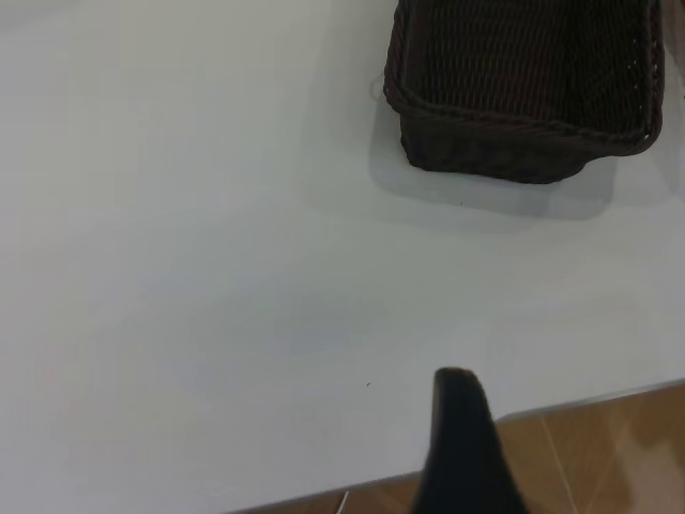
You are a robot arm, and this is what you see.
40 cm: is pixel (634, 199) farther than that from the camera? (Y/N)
Y.
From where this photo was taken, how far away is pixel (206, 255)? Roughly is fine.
54 cm.
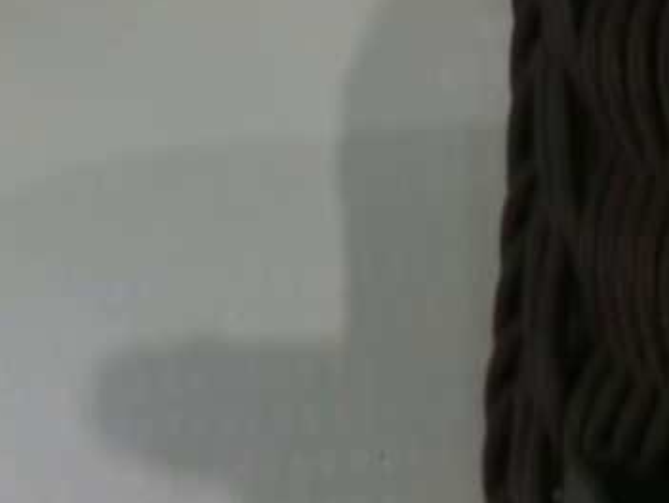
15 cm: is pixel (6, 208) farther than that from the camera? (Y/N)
Y.
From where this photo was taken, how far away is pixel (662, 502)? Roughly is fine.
12 cm.
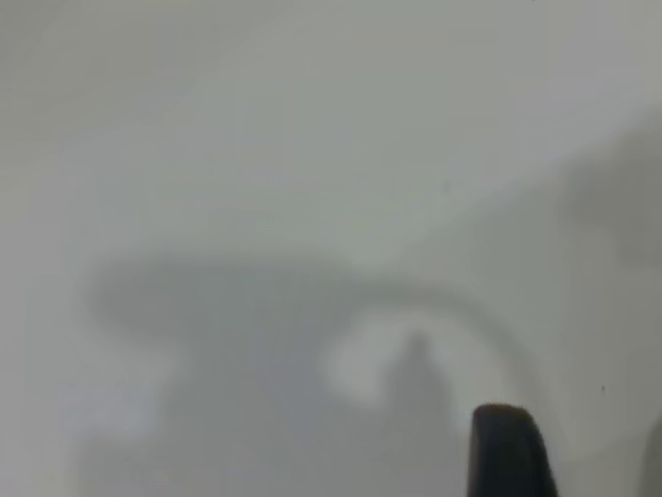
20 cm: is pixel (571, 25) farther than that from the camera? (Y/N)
Y.
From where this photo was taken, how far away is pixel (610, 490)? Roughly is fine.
36 cm.
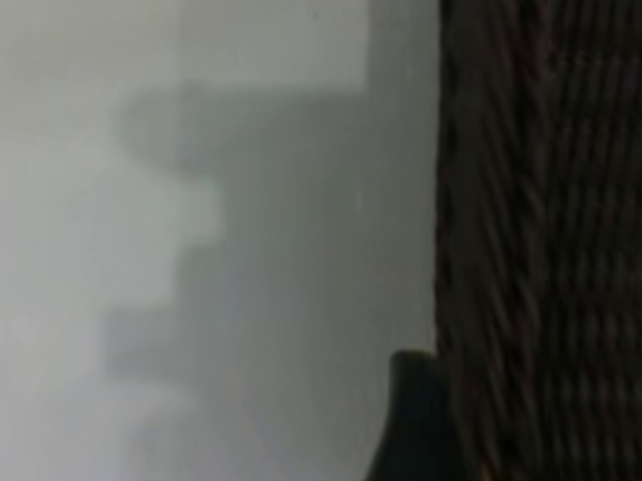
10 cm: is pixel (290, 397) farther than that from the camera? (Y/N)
Y.
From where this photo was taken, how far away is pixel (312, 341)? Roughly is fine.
28 cm.
